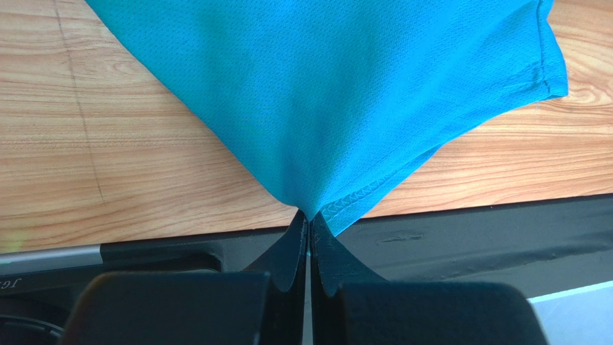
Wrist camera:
distance camera the cloth seen at [338, 93]
120 mm.
What's the length of the vector from the cloth seen at [338, 93] to pixel [150, 60]?
67 mm.
depth from camera for pixel [150, 60]
104 mm.
What's the distance from my viewpoint to pixel [426, 57]?
122 mm.
Work out whether pixel [468, 58] or pixel [581, 199] is the more distant one.
Pixel [581, 199].
In the actual world, pixel [241, 107] is how far from pixel [97, 84]?
49 mm.
